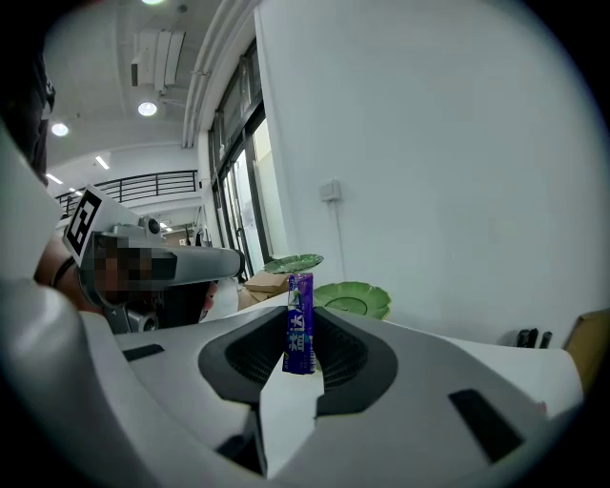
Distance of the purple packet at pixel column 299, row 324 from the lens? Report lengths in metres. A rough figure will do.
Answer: about 0.10 m
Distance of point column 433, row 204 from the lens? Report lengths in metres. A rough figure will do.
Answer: about 0.35 m
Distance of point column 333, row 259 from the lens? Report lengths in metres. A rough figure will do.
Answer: about 0.71 m
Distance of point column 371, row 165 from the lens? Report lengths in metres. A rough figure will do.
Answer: about 0.48 m
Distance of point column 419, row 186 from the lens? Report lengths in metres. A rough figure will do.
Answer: about 0.37 m
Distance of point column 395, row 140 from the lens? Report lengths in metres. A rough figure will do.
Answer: about 0.39 m
